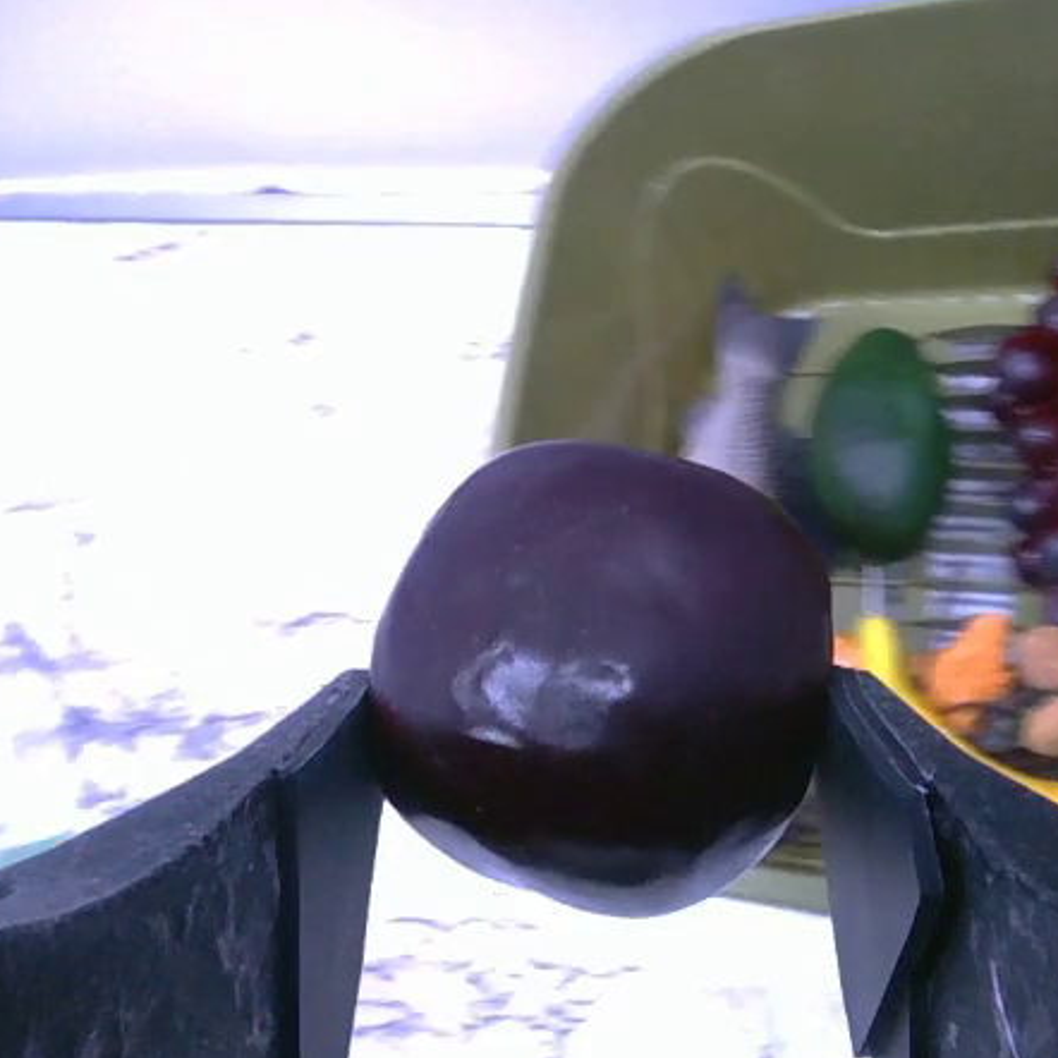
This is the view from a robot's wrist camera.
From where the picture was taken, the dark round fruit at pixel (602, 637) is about one hundred seventeen millimetres away.
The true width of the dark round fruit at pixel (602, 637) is fifty-seven millimetres.
